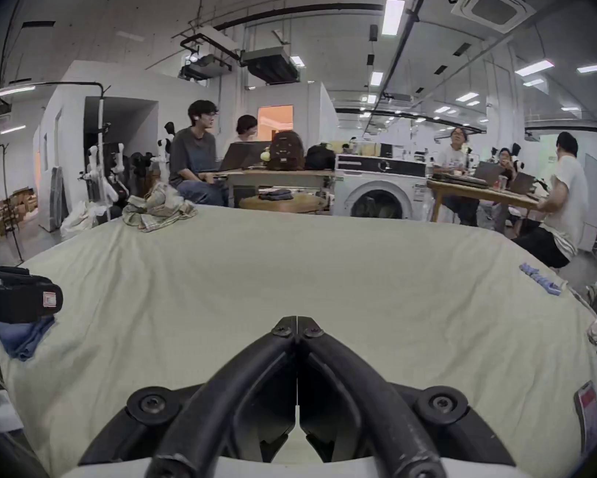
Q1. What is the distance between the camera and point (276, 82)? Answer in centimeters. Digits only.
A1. 499.6

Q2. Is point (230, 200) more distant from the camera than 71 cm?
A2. Yes

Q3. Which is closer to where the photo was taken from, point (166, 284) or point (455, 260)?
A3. point (166, 284)

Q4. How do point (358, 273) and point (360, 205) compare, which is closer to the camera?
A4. point (358, 273)

